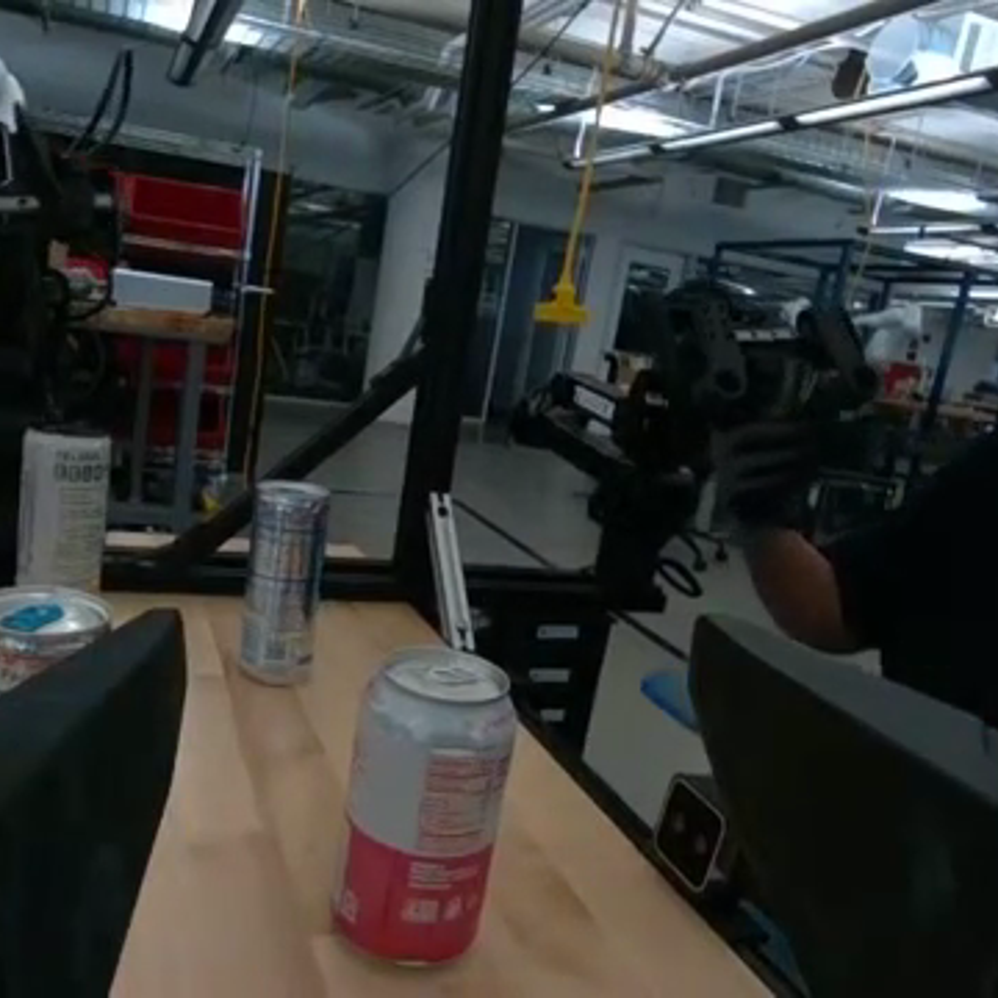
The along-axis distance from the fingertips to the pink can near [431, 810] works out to 19.5 cm.
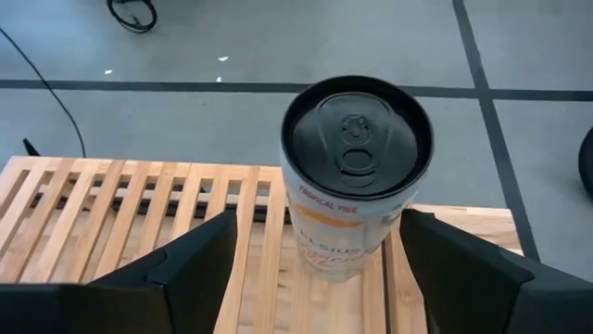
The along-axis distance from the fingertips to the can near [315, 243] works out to 1.9 cm.
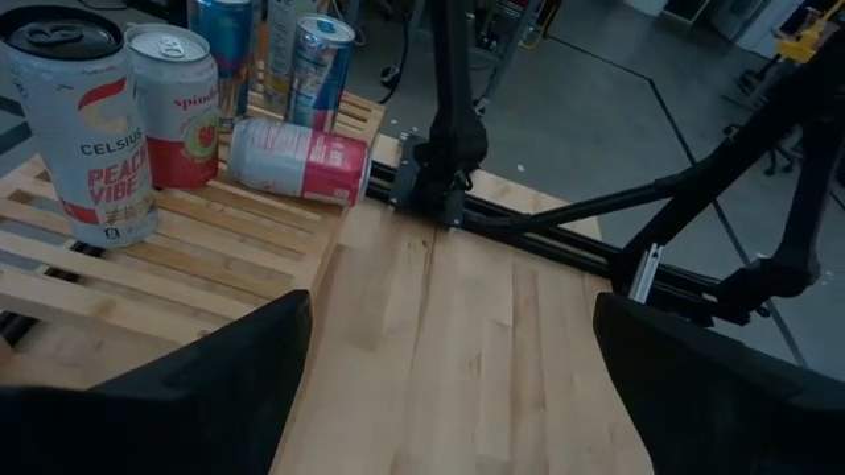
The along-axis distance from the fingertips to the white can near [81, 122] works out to 15.5 cm.
